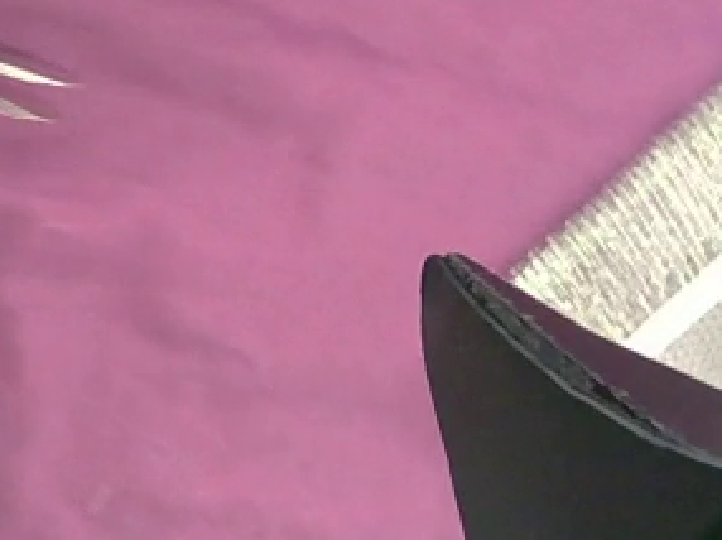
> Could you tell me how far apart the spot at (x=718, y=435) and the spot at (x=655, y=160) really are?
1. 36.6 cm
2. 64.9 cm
1
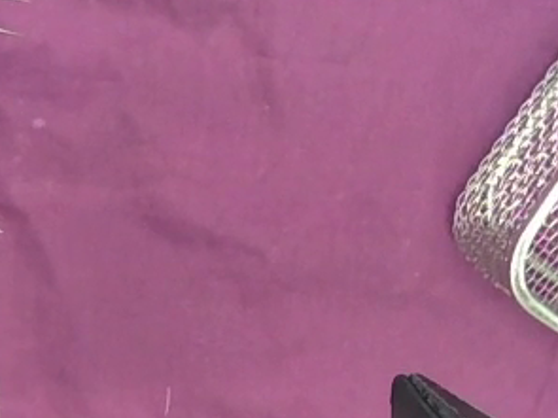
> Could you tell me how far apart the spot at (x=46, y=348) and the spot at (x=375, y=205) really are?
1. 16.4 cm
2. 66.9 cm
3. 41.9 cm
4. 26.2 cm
1
